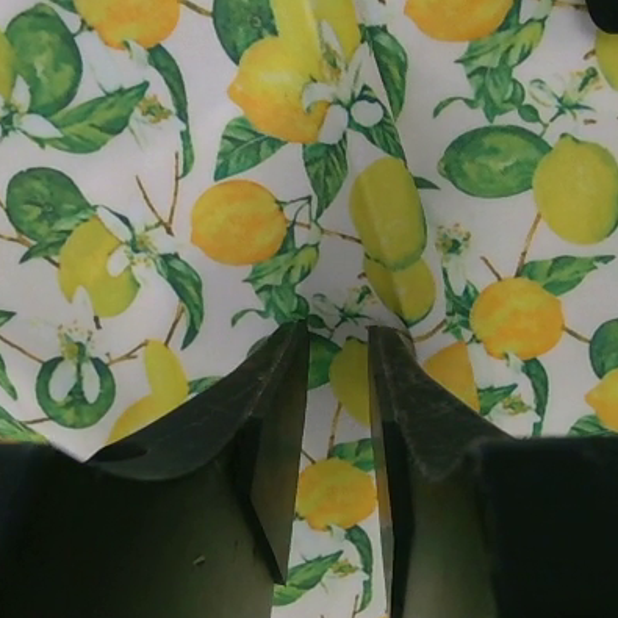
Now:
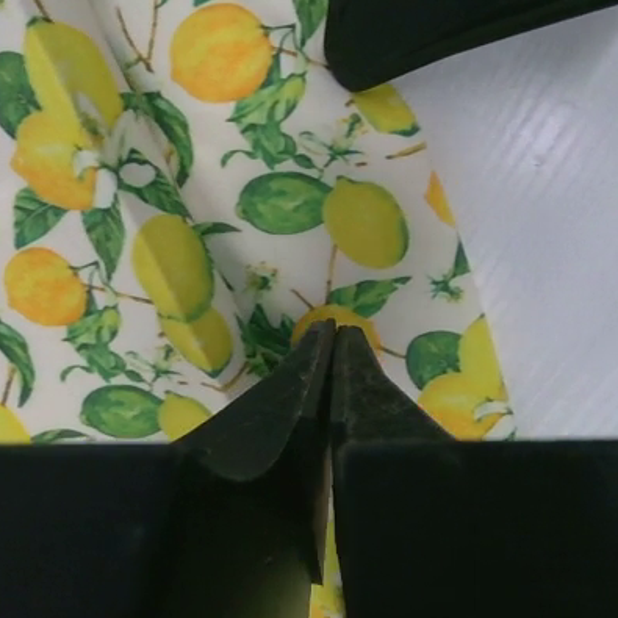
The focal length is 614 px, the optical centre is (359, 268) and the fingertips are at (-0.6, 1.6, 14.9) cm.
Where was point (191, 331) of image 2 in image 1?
[395, 278]
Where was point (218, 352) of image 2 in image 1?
[418, 303]
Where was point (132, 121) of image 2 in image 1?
[367, 55]
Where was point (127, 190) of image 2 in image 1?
[356, 128]
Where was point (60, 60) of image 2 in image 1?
out of view
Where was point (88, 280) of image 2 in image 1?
[293, 216]
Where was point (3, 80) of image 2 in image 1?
[239, 0]
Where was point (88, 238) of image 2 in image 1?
[305, 172]
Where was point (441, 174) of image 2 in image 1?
out of view
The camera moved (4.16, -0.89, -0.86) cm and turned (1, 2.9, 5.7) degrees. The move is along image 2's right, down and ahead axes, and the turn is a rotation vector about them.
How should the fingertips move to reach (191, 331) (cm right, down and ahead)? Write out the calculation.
Match in image 1: (395, 278)
Lens distortion: small
Without the rotation = (395, 278) rotated by (-1, -2.9, -5.7) degrees = (365, 287)
Parallax in x = 365 - 191 = 174 px
Pixels from centre = 365 - 359 = 6 px
Depth = (focal length * move right - pixels from centre * move ahead) / parallax = (614 * 4.16 - 6 * (-0.86)) / 174 = (2554.24 - (-5.16)) / 174 = 2559.4 / 174 = 14.7 cm
Right of the camera = (x - centre x) * depth / focal length = (191 - 359) * 14.7 / 614 = -4.0 cm
Down from the camera = (y - centre y) * depth / focal length = (331 - 268) * 14.7 / 614 = 1.5 cm
Offset = (right, down, depth) - fingertips = (-4.0, 1.5, 14.7) - (-0.6, 1.6, 14.9) = (-3.4, -0.1, -0.2) cm
If I closed now, would that point be between the fingertips? maybe
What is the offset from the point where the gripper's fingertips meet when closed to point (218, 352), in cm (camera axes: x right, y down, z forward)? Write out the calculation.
Match in image 1: (418, 303)
Lens distortion: small
Without the rotation = (418, 303) rotated by (-1, -2.9, -5.7) degrees = (391, 309)
Parallax in x = 391 - 218 = 173 px
Pixels from centre = 391 - 359 = 32 px
Depth = (focal length * move right - pixels from centre * move ahead) / parallax = (614 * 4.16 - 32 * (-0.86)) / 173 = (2554.24 - (-27.52)) / 173 = 2581.76 / 173 = 14.9 cm
Right of the camera = (x - centre x) * depth / focal length = (218 - 359) * 14.9 / 614 = -3.4 cm
Down from the camera = (y - centre y) * depth / focal length = (352 - 268) * 14.9 / 614 = 2.0 cm
Offset = (right, down, depth) - fingertips = (-3.4, 2.0, 14.9) - (-0.6, 1.6, 14.9) = (-2.8, 0.4, 0.0) cm
If I closed now, would that point be between the fingertips? maybe
